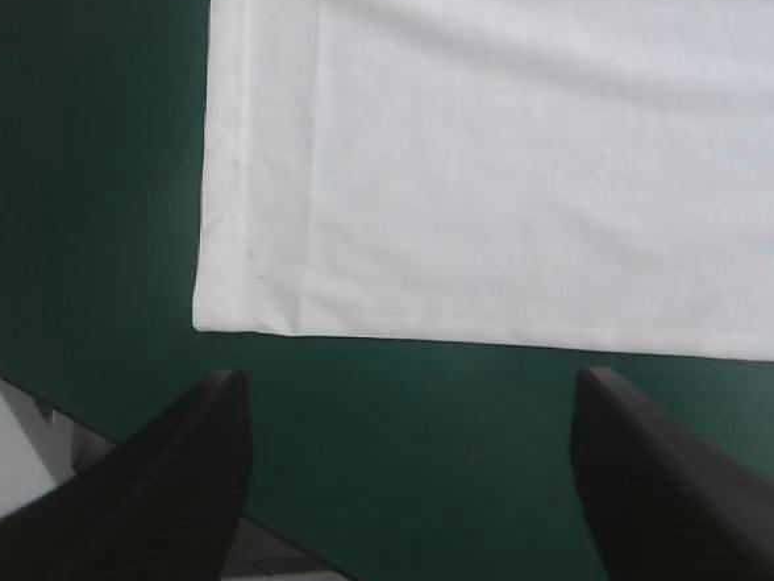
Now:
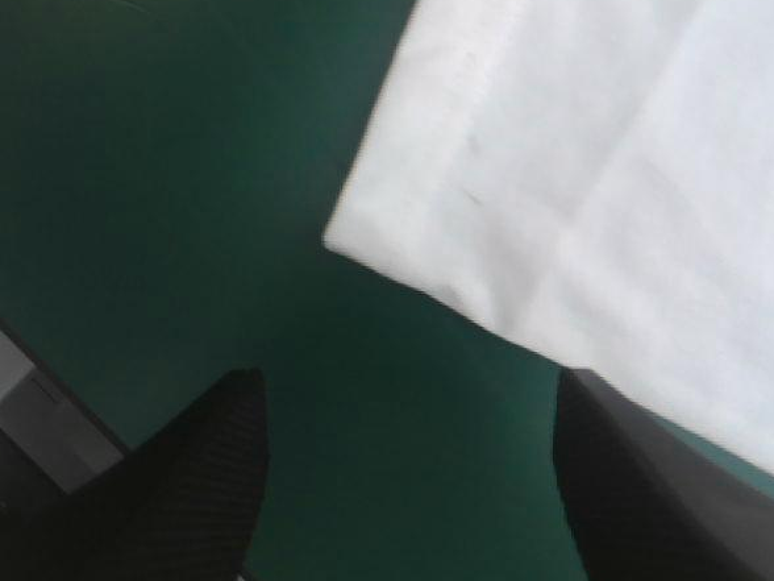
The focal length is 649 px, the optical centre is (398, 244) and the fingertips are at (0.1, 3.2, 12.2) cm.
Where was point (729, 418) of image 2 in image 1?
[415, 322]
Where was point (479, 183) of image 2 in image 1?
[260, 269]
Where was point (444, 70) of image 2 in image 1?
[223, 228]
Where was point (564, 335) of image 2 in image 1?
[323, 320]
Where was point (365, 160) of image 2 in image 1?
[200, 283]
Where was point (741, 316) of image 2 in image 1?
[398, 269]
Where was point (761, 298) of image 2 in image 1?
[401, 255]
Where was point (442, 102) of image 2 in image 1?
[227, 241]
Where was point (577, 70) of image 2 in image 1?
[278, 198]
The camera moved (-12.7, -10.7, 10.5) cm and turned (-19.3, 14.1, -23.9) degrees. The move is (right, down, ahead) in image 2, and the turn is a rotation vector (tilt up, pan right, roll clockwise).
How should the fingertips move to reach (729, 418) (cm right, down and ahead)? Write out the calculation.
In image 1: (415, 322)
Lens distortion: small
Without the rotation = (415, 322) rotated by (19.3, -14.1, 23.9) degrees = (267, 71)
Shift in x = 267 - 729 = -462 px
Pixels from centre = 267 - 398 = -131 px
Depth = (focal length * move right - pixels from centre * move ahead) / shift = (649 * (-12.7) - (-131) * 10.5) / (-462) = (-8242.3 - (-1375.5)) / (-462) = -6866.8 / (-462) = 14.9 cm
Right of the camera = (x - centre x) * depth / focal length = (729 - 398) * 14.9 / 649 = 7.6 cm
Down from the camera = (y - centre y) * depth / focal length = (418 - 244) * 14.9 / 649 = 4.0 cm
Offset = (right, down, depth) - fingertips = (7.6, 4.0, 14.9) - (0.1, 3.2, 12.2) = (7.5, 0.8, 2.7) cm
Is that point where the fingertips would close? no
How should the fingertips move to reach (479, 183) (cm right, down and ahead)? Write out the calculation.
In image 1: (260, 269)
Lens distortion: small
Without the rotation = (260, 269) rotated by (19.3, -14.1, 23.9) degrees = (120, -64)
Shift in x = 120 - 479 = -359 px
Pixels from centre = 120 - 398 = -278 px
Depth = (focal length * move right - pixels from centre * move ahead) / shift = (649 * (-12.7) - (-278) * 10.5) / (-359) = (-8242.3 - (-2919)) / (-359) = -5323.3 / (-359) = 14.8 cm
Right of the camera = (x - centre x) * depth / focal length = (479 - 398) * 14.8 / 649 = 1.8 cm
Down from the camera = (y - centre y) * depth / focal length = (183 - 244) * 14.8 / 649 = -1.4 cm
Offset = (right, down, depth) - fingertips = (1.8, -1.4, 14.8) - (0.1, 3.2, 12.2) = (1.7, -4.6, 2.6) cm
Is that point where the fingertips would close? no
